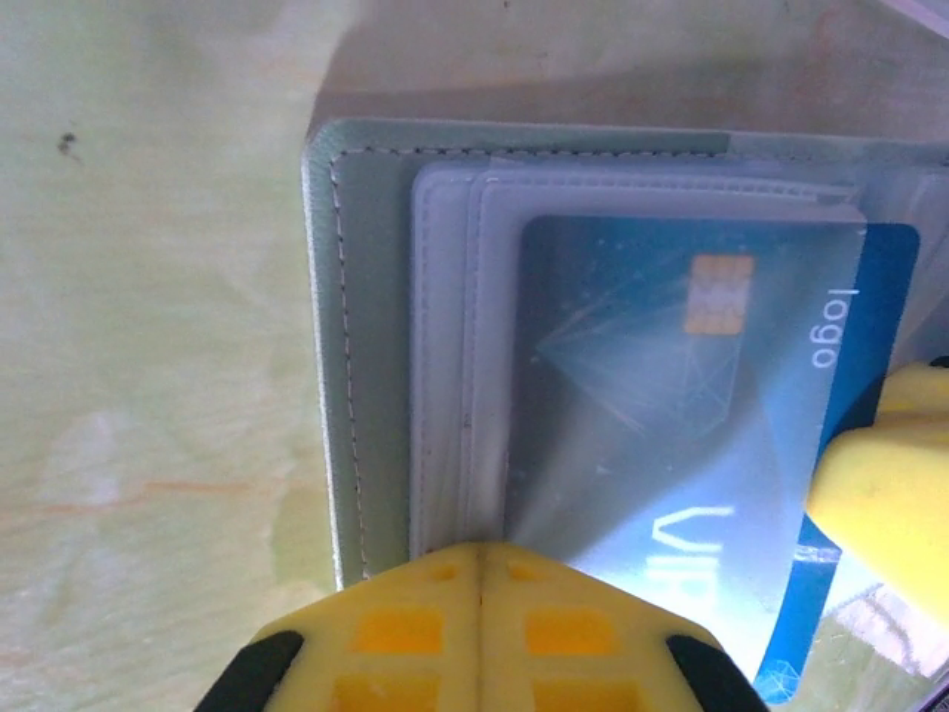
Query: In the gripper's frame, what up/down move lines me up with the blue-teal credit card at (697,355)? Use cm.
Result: 2.8 up
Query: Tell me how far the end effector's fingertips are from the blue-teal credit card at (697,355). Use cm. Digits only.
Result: 4.5
